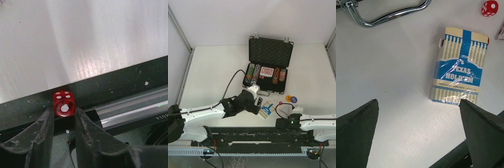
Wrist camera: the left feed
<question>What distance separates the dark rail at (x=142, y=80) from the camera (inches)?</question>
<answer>6.2 inches</answer>
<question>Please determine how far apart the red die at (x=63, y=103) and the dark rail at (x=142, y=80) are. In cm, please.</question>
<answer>7.7 centimetres</answer>
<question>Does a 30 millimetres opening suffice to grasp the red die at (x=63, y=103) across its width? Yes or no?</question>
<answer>Yes</answer>
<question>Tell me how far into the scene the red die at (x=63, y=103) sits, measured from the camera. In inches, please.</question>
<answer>5.6 inches</answer>
